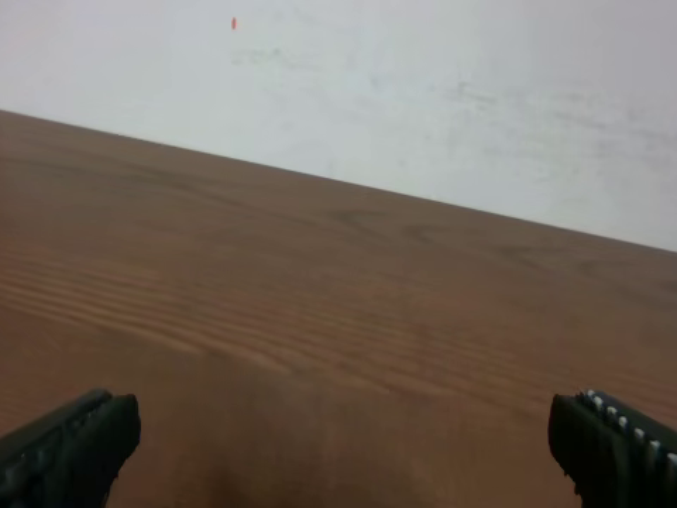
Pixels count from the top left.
remaining fingertip advance to the wooden side board at 346,329 (centimetres):
24.8
